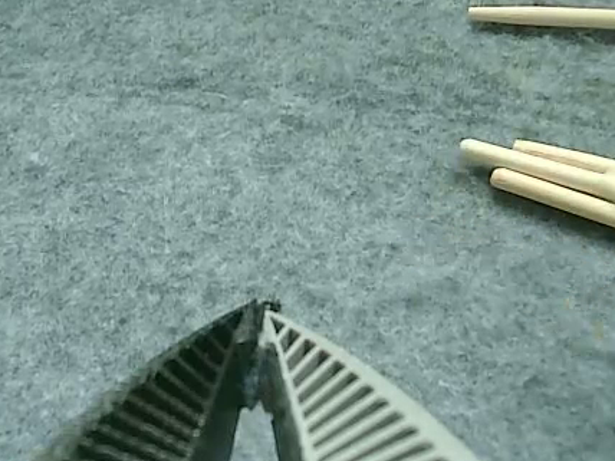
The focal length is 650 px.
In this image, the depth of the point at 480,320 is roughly 17 cm.
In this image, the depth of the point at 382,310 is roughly 17 cm.
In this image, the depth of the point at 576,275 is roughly 17 cm.
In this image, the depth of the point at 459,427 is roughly 16 cm.
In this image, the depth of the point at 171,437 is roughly 9 cm.
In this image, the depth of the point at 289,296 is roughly 18 cm.
